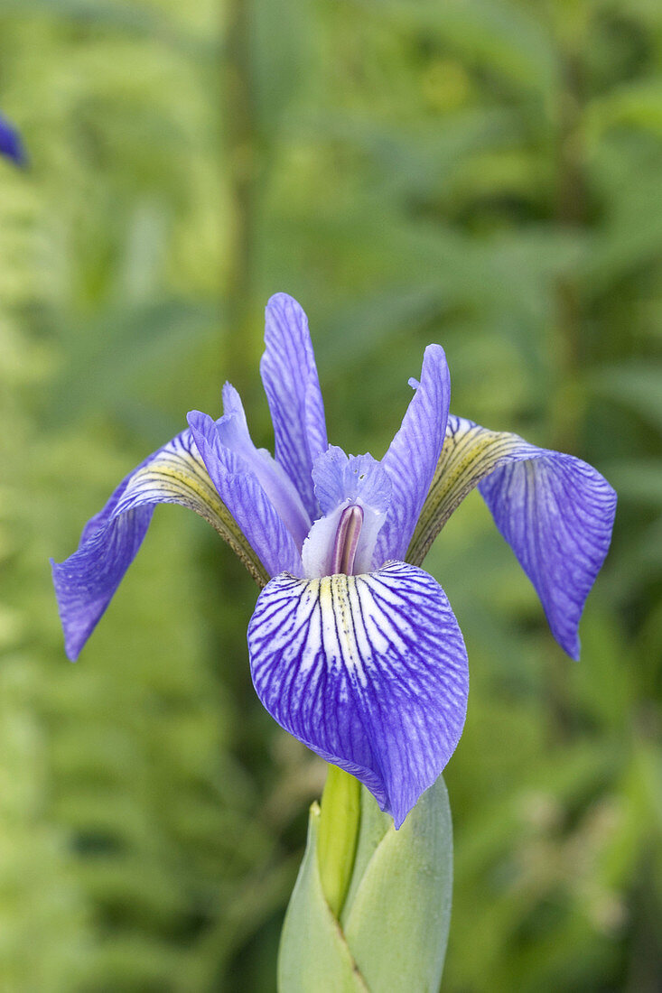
1. From the green bud sheath at pixel (337, 835), how far is the blue iris flower at pixel (355, 555), in centimetres?
Approximately 4.1 centimetres.
2. need width of the blue iris flower at pixel (355, 555)
Report lengths in centimetres.
Approximately 7.0 centimetres.
